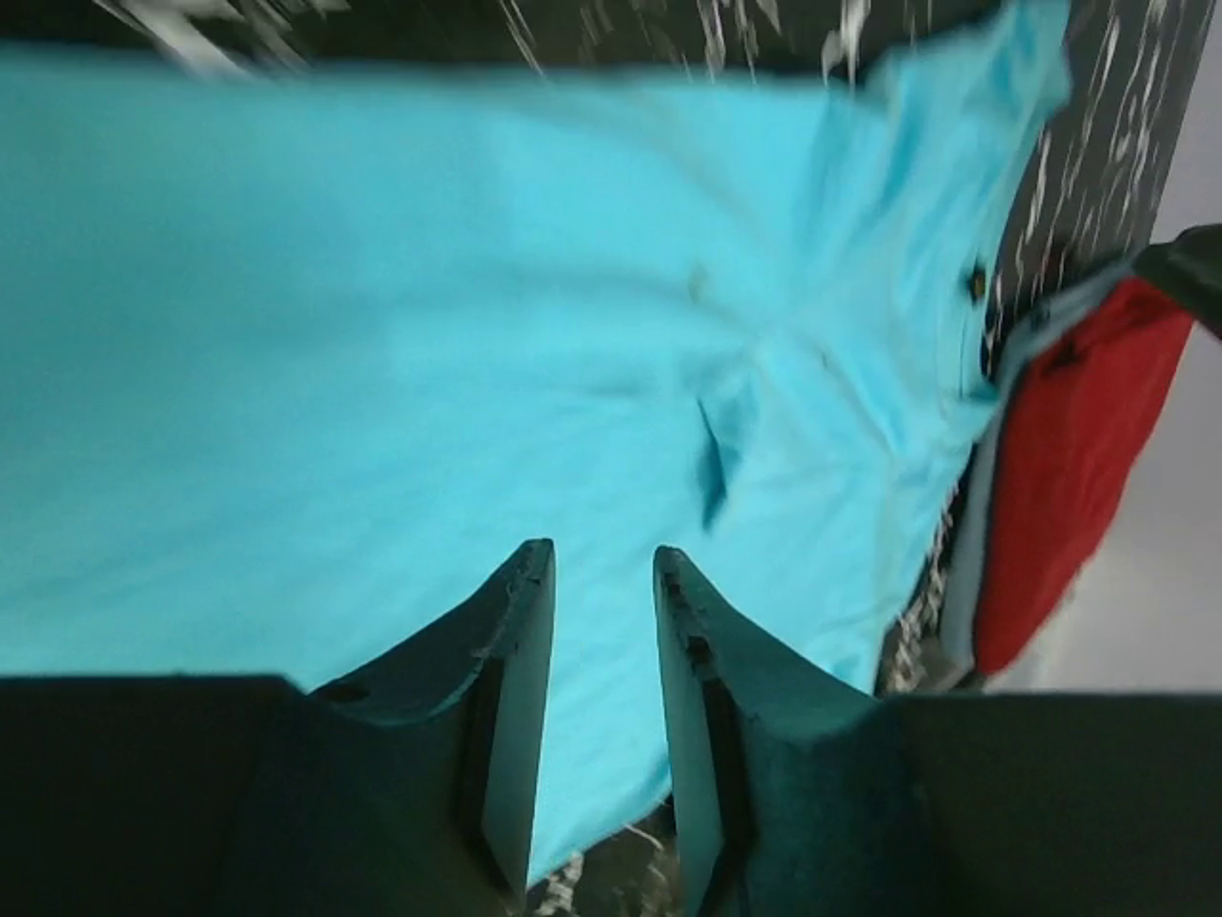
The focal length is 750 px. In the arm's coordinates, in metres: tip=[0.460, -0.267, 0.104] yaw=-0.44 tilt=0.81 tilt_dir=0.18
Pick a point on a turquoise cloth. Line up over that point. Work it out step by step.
Turquoise cloth: pixel (350, 333)
Going straight down, the gripper lands at: (410, 437)
Error right in the picture: about -0.014 m
Error up in the picture: about 0.031 m
Picture right, in the arm's axes = (cos(yaw), sin(yaw)) = (cos(-0.44), sin(-0.44)) = (0.905, -0.426)
Picture up, in the arm's axes = (-sin(yaw), cos(yaw)) = (0.426, 0.905)
Move = error right * picture right + error up * picture up = -0.014 * (0.905, -0.426) + 0.031 * (0.426, 0.905) = (0.001, 0.034) m
New position = tip + move = (0.460, -0.267) + (0.001, 0.034) = (0.461, -0.233) m
Length of the move = sqrt(0.001^2 + 0.034^2) = 0.034 m
Lined up already (within 0.02 m)? 0.034 >= 0.02, so no
